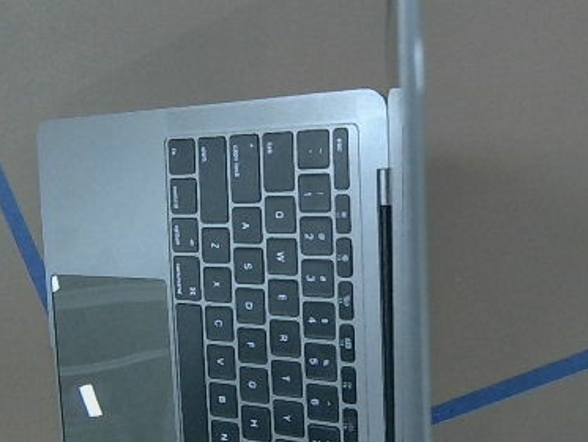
Looking through the camera, point (467, 76) is about 384 mm away.
Seen from the camera, point (502, 84) lies at a depth of 381 mm.
Between point (453, 226) and point (502, 84), the distance is 79 mm.
The camera sees point (584, 401) at a depth of 384 mm.
The photo places point (267, 408) at a depth of 291 mm.
The estimated depth of point (144, 210) from the camera is 319 mm.
